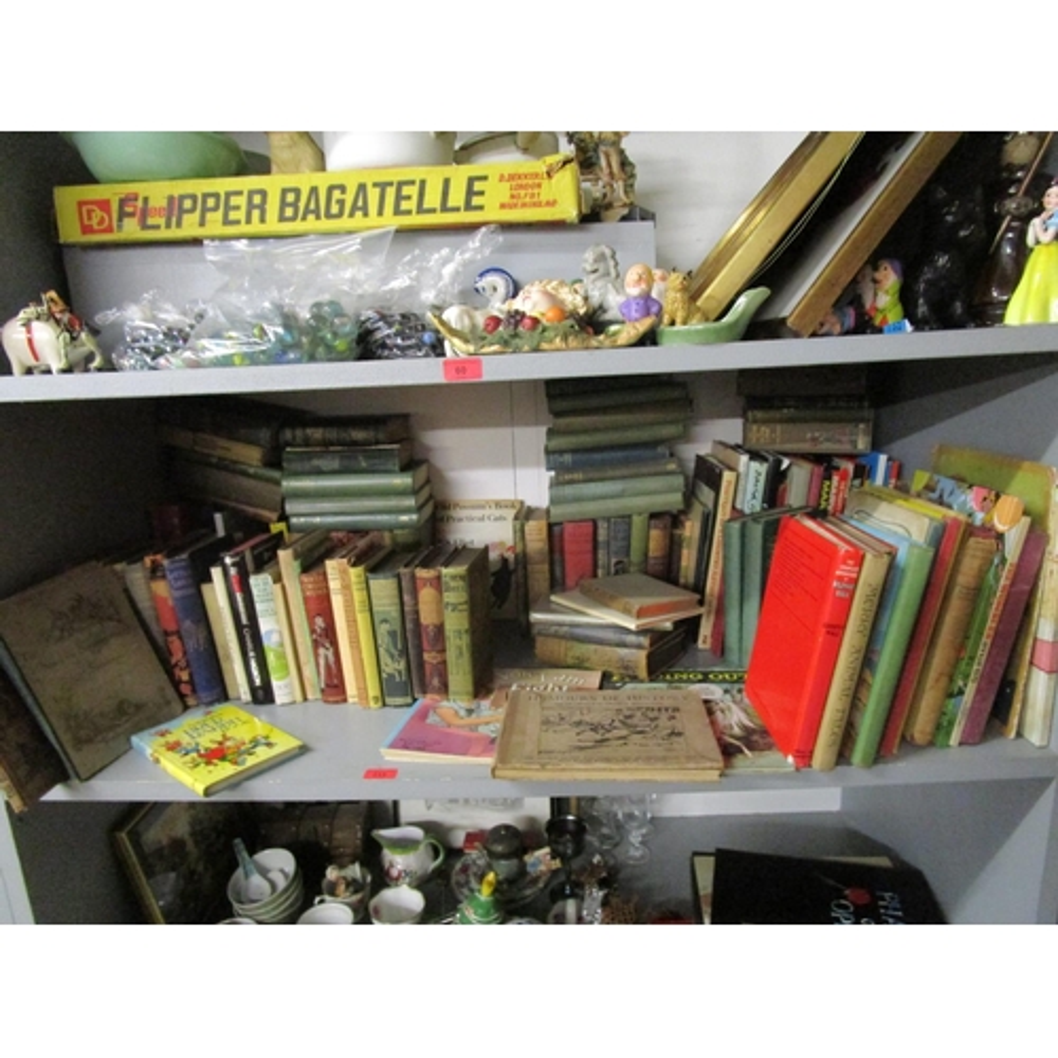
Input: Compute the depth of the point at <904, 618> in camera coordinates.
Output: About 66.4 cm
Input: Report the depth value at the green book at <885, 644>.
Output: About 67.4 cm
Input: How far off is the book lying flat at <608, 737> from whoever took this picture?
Output: About 73.7 cm
Input: How far does the camera sit from the point at <386, 589>?
Output: About 79.2 cm
Input: how far is the cardboard box at <318, 202> from the hardback book at <800, 631> in real life
Output: About 66.3 cm
Input: How far is the plastic bag of marbles at <286, 299> away from the point at <337, 519>?
Output: About 27.0 cm
